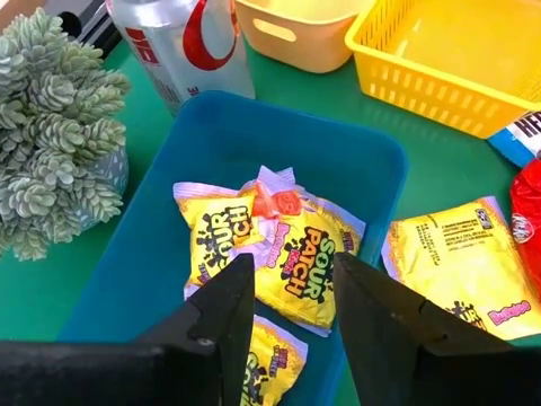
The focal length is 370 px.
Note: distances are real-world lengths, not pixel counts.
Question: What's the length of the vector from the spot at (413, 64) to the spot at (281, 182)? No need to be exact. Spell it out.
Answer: ten centimetres

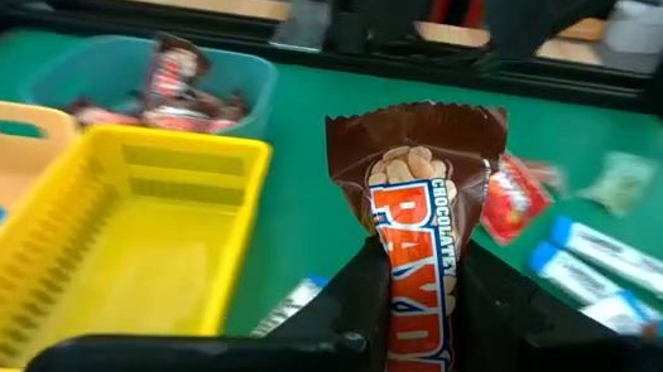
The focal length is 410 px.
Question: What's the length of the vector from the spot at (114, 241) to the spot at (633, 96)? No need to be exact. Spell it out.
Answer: fifty-three centimetres

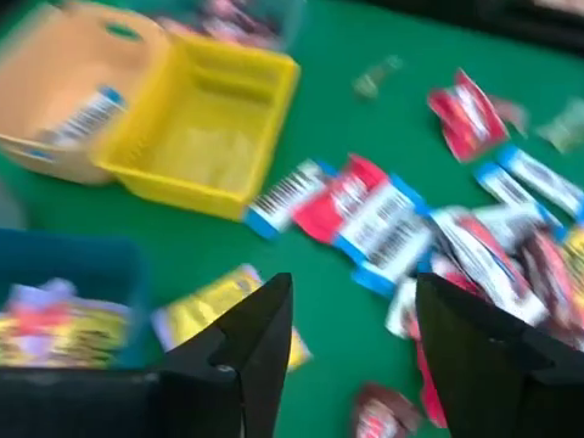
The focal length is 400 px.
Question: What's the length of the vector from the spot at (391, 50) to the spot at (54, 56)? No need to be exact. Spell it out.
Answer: thirty-four centimetres

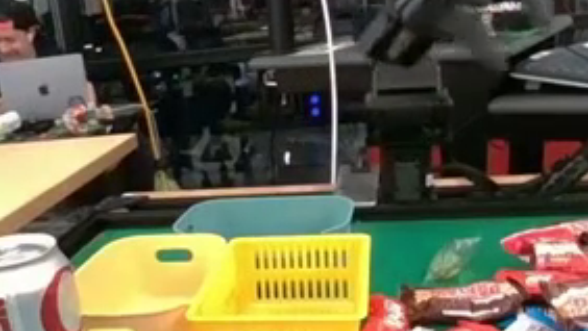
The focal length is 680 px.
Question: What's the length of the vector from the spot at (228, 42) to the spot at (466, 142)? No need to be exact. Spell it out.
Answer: two hundred fifty-four centimetres

